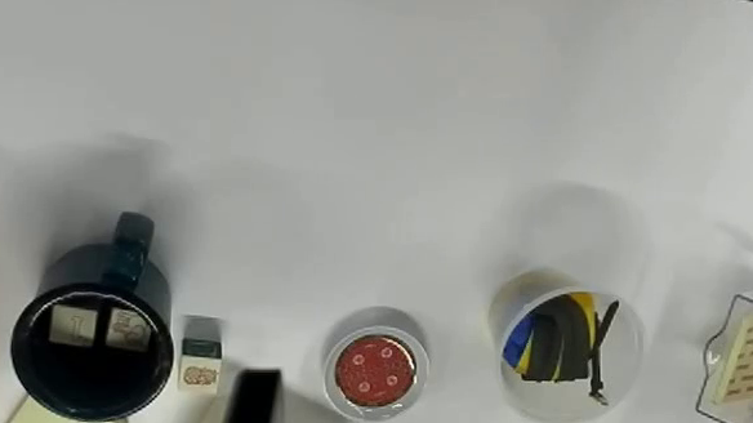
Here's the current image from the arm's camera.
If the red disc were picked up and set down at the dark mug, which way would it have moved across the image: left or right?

left

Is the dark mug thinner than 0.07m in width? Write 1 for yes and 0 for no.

0

